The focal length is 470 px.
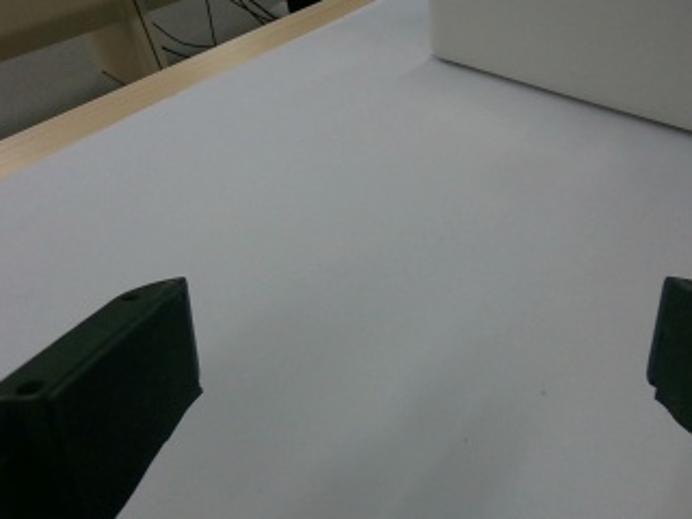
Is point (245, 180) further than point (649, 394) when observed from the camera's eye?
Yes

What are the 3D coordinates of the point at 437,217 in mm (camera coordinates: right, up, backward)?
(54, 25, -272)

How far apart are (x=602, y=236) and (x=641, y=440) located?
115mm

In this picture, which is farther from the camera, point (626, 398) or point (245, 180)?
point (245, 180)

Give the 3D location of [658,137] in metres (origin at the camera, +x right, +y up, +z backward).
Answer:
(0.215, 0.084, -0.304)

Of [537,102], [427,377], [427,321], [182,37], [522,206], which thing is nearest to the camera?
[427,377]

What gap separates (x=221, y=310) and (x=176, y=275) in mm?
38

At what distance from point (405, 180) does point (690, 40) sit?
0.19m

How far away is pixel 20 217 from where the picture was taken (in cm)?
30.5

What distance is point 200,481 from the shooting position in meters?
0.18

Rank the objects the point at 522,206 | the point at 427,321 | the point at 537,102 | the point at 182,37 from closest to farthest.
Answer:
1. the point at 427,321
2. the point at 522,206
3. the point at 537,102
4. the point at 182,37

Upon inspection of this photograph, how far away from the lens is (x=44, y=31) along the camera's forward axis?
139.2 centimetres

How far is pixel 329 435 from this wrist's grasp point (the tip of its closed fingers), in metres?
0.10

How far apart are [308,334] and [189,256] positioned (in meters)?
0.09

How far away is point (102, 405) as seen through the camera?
6.7 cm

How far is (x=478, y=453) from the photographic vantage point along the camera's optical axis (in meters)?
0.18

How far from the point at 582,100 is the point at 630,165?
0.247 ft

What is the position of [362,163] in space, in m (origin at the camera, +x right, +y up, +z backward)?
(0.011, 0.064, -0.314)

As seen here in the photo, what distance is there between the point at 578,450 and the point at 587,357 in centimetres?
4.4

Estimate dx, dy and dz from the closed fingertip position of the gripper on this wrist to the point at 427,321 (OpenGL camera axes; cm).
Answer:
(2.0, -2.2, -11.2)

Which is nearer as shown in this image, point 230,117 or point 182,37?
point 230,117

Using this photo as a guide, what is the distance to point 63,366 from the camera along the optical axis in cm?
6.4

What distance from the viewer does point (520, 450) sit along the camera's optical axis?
0.584 ft

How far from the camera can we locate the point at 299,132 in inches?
13.61

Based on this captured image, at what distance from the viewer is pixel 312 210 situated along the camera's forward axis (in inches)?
11.24

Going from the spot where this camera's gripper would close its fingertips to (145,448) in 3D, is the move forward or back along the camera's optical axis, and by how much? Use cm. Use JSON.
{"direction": "back", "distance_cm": 3.6}

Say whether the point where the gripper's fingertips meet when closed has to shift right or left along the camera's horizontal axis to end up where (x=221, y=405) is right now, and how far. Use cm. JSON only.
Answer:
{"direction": "left", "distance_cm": 7.2}
